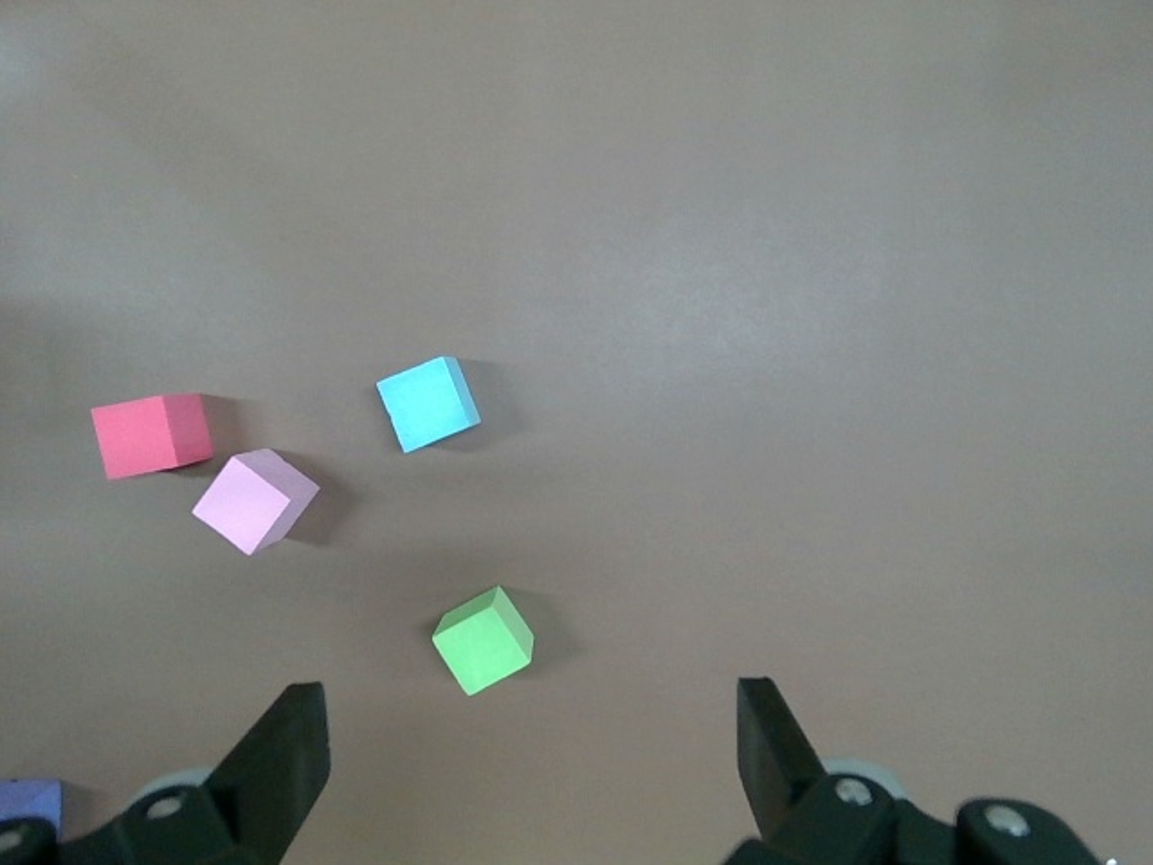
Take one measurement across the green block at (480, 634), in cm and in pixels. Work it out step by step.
True size ≈ 6.7 cm
Endpoints: (464, 605), (504, 676)
Size in pixels = √((504 − 464)² + (676 − 605)²) = 81 px
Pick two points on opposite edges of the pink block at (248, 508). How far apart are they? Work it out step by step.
True size ≈ 7.6 cm
Endpoints: (227, 537), (283, 462)
Size in pixels = √((283 − 227)² + (537 − 462)²) = 94 px
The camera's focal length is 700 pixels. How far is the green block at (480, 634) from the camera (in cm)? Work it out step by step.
Depth = focal length × true size ÷ size in pixels = 700 × 6.7 ÷ 81 = 57.9 cm
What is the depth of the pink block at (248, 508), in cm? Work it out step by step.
Depth = focal length × true size ÷ size in pixels = 700 × 7.6 ÷ 94 = 56.6 cm
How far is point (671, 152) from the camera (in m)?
0.597
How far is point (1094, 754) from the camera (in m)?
0.641
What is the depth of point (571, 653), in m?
0.637
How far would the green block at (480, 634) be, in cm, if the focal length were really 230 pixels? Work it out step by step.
Depth = focal length × true size ÷ size in pixels = 230 × 6.7 ÷ 81 = 19.0 cm
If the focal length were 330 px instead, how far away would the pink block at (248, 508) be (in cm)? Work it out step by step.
Depth = focal length × true size ÷ size in pixels = 330 × 7.6 ÷ 94 = 26.7 cm
